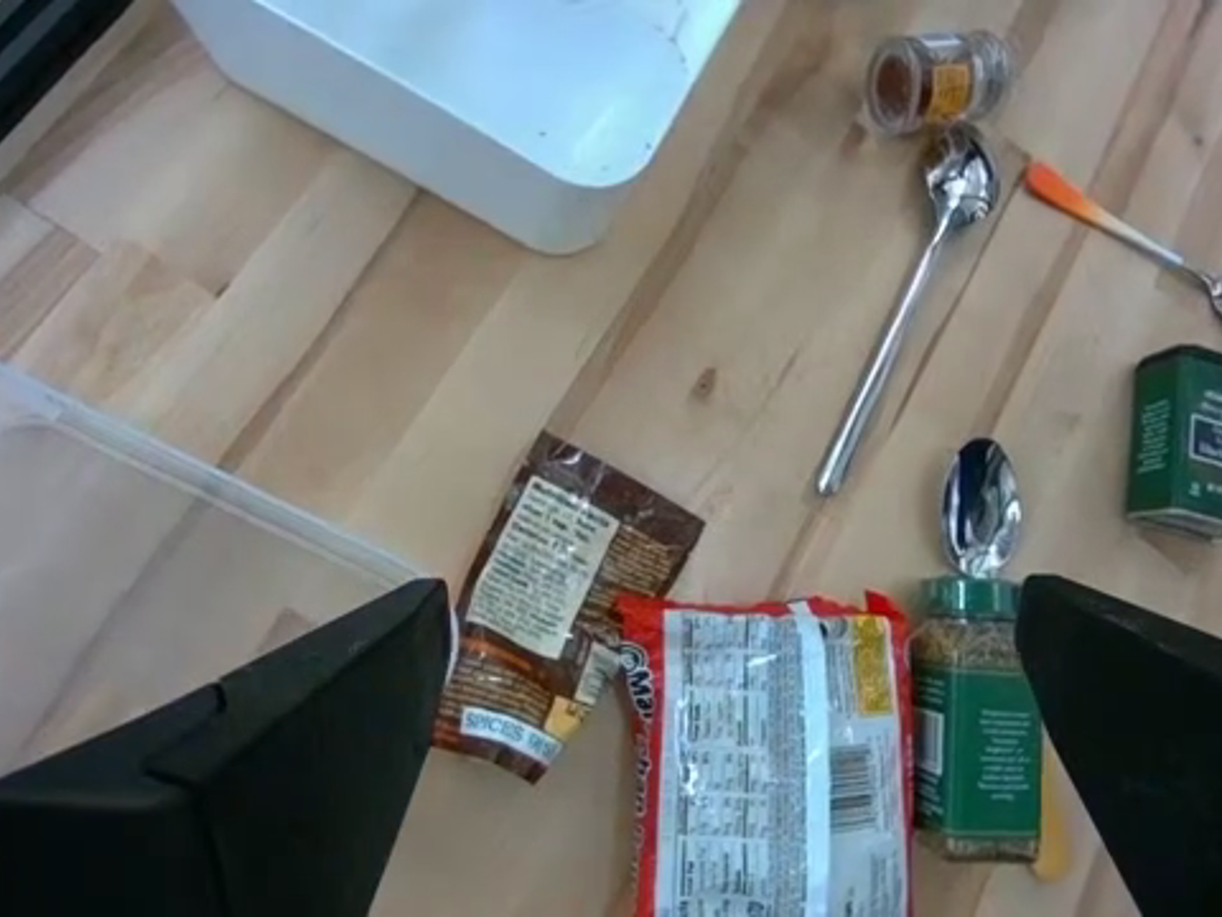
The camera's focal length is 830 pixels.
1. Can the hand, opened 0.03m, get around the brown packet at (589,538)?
no
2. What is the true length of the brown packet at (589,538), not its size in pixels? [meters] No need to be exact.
0.12m
